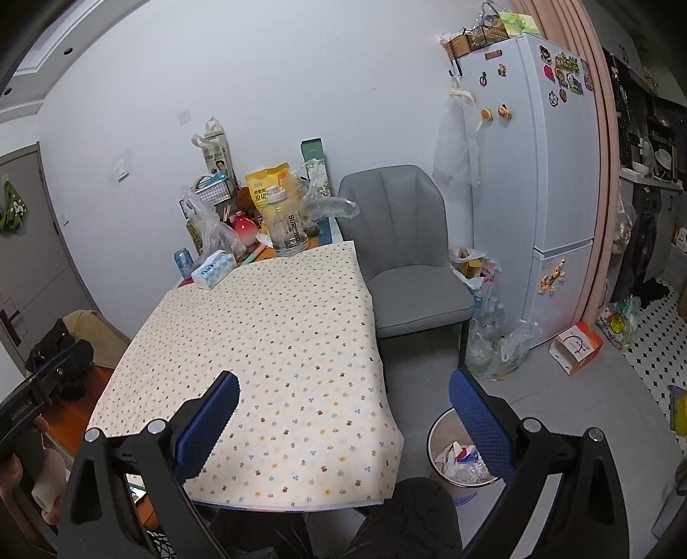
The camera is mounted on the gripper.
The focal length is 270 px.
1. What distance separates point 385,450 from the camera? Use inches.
Looks like 11.2 inches.
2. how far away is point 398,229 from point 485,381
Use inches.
32.5 inches or so.
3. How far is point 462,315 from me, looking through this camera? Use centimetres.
Estimated at 91.0 centimetres.
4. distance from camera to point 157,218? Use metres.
That's 1.166 metres.
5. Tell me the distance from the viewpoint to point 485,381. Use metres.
About 1.056 metres from the camera.
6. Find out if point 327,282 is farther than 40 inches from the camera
no
